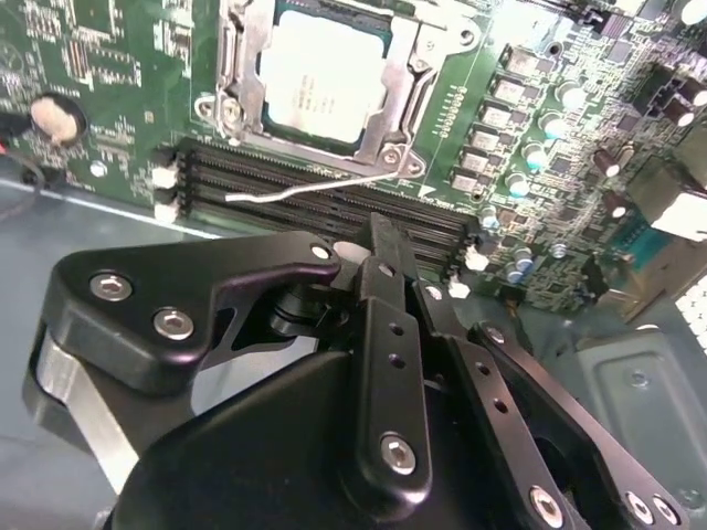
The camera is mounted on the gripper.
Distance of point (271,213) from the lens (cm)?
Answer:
The camera is 22.0 cm from point (271,213).
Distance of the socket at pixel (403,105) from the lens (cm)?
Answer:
The camera is 17.3 cm from the socket at pixel (403,105).
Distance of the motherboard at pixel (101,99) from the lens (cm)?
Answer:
The camera is 19.1 cm from the motherboard at pixel (101,99).
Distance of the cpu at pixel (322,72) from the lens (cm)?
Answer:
The camera is 16.5 cm from the cpu at pixel (322,72).
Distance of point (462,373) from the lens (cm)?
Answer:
The camera is 9.0 cm from point (462,373).
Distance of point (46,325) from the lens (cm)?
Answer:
The camera is 6.9 cm from point (46,325).
